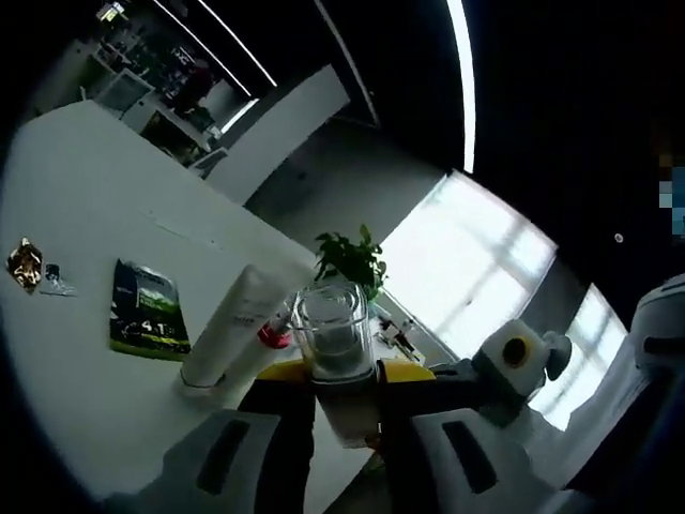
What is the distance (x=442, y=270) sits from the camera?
94.58 inches

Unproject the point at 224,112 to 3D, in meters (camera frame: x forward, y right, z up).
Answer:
(4.154, -3.011, 3.544)

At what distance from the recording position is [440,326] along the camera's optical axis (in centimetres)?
222.4

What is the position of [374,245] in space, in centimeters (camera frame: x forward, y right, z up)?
(117.6, 14.3, 5.9)

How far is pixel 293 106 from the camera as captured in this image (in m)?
2.489

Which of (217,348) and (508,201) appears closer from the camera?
(217,348)

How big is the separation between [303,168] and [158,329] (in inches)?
147.36

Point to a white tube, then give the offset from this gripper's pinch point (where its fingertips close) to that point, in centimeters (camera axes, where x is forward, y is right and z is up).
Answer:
[228, 330], offset (3.5, -9.3, -0.9)

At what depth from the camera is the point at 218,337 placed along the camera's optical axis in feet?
0.518

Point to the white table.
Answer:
(75,214)

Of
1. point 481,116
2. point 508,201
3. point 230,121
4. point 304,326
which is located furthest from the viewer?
point 230,121

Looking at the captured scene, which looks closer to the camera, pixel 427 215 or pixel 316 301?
pixel 316 301

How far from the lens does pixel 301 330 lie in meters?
0.080

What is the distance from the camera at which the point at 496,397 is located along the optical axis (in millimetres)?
137

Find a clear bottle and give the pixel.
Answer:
[334,341]

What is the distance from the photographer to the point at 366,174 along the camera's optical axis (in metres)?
3.115

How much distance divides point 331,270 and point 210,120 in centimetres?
351.6

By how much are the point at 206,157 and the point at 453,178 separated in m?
2.868

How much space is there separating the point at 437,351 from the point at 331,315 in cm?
241.9

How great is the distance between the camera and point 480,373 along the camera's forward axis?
0.551ft

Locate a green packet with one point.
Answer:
[147, 312]
